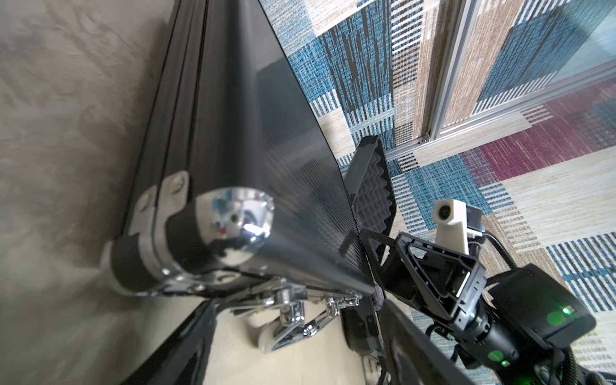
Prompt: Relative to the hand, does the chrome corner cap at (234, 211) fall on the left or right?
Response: Left.

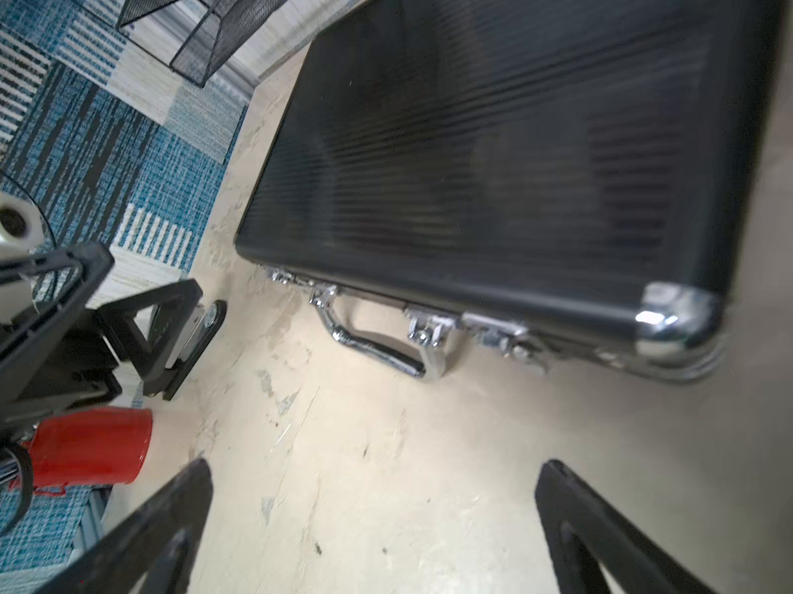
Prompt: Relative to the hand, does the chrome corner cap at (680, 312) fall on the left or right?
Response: Right.

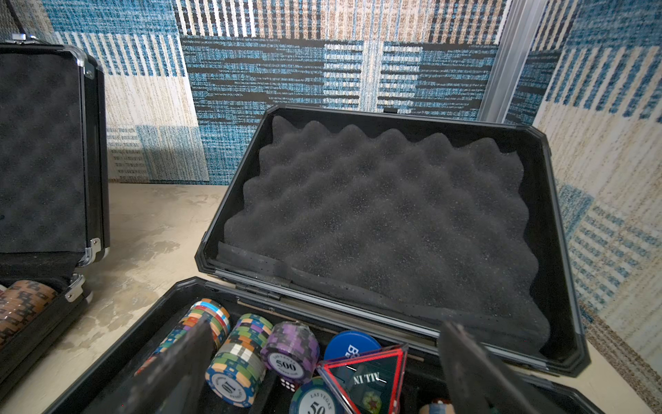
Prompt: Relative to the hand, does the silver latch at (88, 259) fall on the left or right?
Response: Left.

